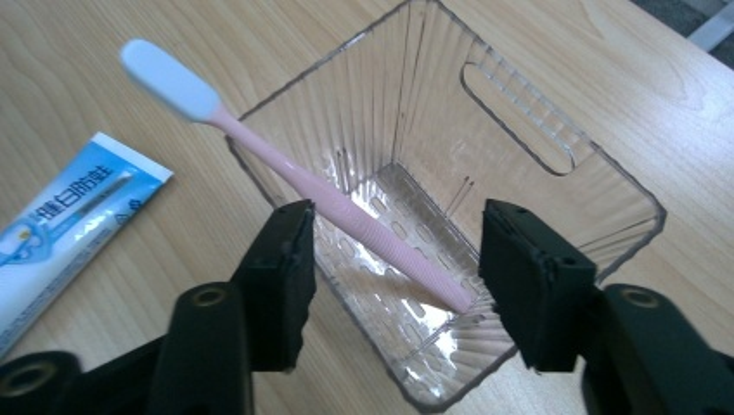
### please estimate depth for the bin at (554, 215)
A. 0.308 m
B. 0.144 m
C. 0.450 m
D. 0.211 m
B

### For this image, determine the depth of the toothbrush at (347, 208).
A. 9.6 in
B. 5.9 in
B

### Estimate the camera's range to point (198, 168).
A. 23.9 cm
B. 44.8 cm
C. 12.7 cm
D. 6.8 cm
A

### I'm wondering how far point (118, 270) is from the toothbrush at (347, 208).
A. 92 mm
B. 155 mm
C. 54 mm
B

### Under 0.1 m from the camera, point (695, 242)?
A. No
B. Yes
A

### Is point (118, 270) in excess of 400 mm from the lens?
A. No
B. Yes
A

